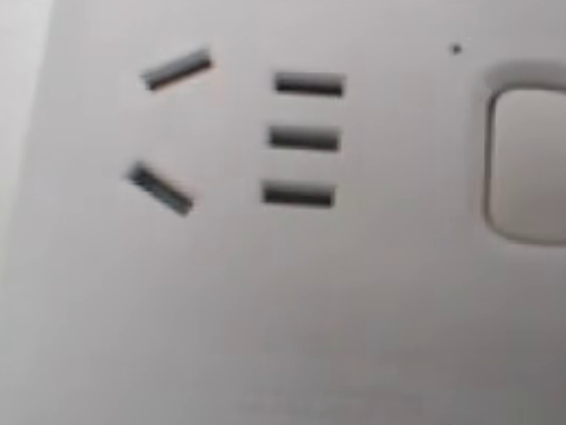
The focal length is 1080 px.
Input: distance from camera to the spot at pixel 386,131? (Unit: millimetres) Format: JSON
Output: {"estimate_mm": 107}
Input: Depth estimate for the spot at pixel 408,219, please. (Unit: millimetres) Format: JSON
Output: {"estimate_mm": 104}
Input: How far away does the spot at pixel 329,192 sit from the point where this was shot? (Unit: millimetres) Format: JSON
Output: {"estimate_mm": 105}
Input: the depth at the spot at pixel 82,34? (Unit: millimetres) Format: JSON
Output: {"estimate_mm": 113}
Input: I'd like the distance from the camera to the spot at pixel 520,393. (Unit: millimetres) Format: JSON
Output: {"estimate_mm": 98}
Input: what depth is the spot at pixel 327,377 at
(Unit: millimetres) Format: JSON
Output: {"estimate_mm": 99}
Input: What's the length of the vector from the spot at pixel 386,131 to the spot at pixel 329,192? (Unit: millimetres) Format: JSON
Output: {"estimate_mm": 9}
